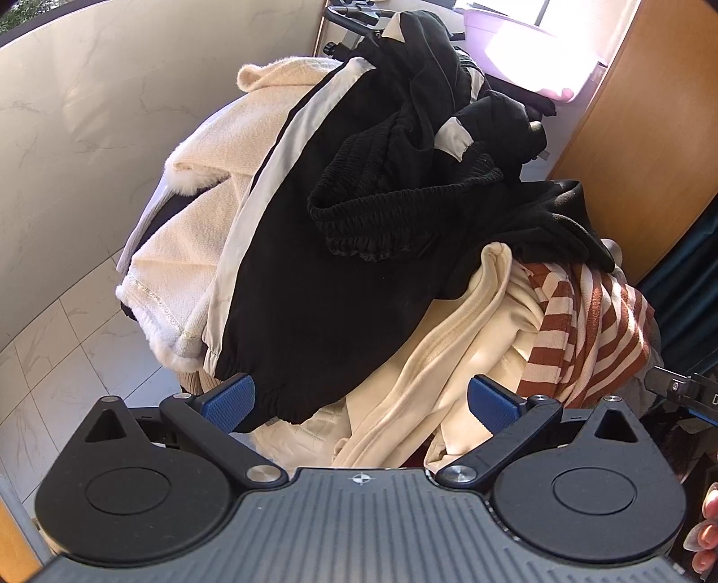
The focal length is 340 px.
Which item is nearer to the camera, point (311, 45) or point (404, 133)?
point (404, 133)

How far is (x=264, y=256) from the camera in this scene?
1.025 feet

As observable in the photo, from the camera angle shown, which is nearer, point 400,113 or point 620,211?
point 400,113

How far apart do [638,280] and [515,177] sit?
505 millimetres

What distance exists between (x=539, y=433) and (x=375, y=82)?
382 mm

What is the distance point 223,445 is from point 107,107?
116.1 cm

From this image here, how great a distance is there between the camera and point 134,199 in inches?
39.54

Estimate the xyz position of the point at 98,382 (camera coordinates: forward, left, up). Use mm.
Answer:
(812, 868, -272)

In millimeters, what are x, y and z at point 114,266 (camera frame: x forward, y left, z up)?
(1058, 995, 131)

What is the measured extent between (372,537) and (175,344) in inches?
15.87

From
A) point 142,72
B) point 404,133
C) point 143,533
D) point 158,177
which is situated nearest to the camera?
point 143,533

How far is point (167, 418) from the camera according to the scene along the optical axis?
0.078 metres

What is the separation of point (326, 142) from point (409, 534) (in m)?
0.336

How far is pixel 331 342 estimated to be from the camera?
12.76 inches

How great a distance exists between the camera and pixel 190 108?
94.6 centimetres

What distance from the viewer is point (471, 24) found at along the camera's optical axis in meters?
0.604

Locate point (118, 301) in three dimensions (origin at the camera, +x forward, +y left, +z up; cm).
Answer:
(98.8, 90.1, -0.6)

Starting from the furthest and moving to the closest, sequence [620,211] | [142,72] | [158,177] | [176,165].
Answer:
[158,177] → [142,72] → [620,211] → [176,165]

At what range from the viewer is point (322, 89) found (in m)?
0.331

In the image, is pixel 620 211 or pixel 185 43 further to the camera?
pixel 185 43

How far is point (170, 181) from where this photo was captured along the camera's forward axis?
14.56 inches

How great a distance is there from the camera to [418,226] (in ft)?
0.878

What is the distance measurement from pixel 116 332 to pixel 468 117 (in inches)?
47.18
